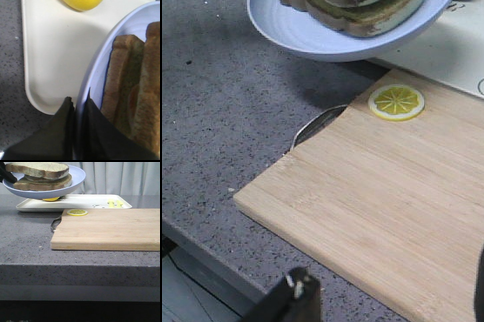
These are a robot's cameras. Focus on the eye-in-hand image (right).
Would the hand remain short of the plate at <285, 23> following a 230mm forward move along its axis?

yes

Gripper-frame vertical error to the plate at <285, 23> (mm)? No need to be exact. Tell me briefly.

Shift 64mm up to line up.

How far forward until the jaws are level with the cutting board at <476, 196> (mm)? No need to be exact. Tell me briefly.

231mm from the fingertips.

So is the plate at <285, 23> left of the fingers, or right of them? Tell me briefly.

Left, judging by the image.

